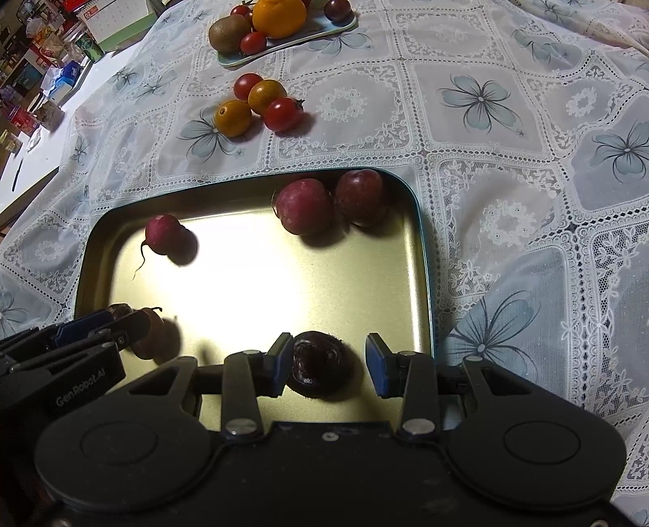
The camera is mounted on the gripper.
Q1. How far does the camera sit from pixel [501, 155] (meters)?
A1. about 0.218 m

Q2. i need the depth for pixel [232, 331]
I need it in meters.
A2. about 0.220 m

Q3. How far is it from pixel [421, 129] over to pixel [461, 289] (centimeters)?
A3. about 13.8 cm

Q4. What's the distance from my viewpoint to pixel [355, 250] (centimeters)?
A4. about 22.2 cm

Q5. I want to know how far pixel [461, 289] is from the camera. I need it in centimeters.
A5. about 20.8 cm

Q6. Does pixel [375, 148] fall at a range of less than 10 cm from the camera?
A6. nope

